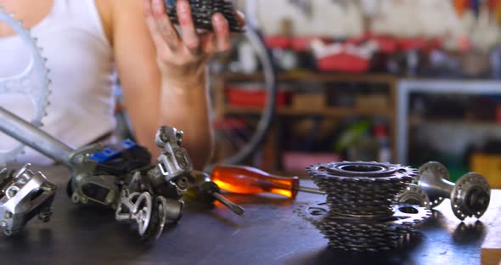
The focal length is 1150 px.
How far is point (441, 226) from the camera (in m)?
1.204
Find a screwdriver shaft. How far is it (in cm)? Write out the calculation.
Location: (229, 204)
Opposite edges: (212, 193), (243, 213)
Size in pixels = √((243 - 212)² + (213 - 193)²) = 37 px
Physical size ≈ 4.0 cm
Depth = focal length × physical size / size in pixels = 1150 × 4.0 / 37 = 124.3 cm
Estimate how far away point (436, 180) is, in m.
1.280
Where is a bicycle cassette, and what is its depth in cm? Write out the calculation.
Location: (363, 205)
Opposite edges: (299, 207), (428, 216)
Size in pixels = √((428 - 299)² + (216 - 207)²) = 129 px
Physical size ≈ 12.5 cm
Depth = focal length × physical size / size in pixels = 1150 × 12.5 / 129 = 111.4 cm
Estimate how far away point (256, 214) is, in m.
1.259
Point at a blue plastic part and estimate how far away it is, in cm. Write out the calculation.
Location: (112, 152)
Opposite edges: (93, 160), (135, 143)
Size in pixels = √((135 - 93)² + (160 - 143)²) = 45 px
Physical size ≈ 5.0 cm
Depth = focal length × physical size / size in pixels = 1150 × 5.0 / 45 = 127.8 cm
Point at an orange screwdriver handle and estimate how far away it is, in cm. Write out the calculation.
Location: (253, 181)
Opposite edges: (211, 175), (297, 187)
Size in pixels = √((297 - 211)² + (187 - 175)²) = 87 px
Physical size ≈ 10.3 cm
Depth = focal length × physical size / size in pixels = 1150 × 10.3 / 87 = 136.1 cm
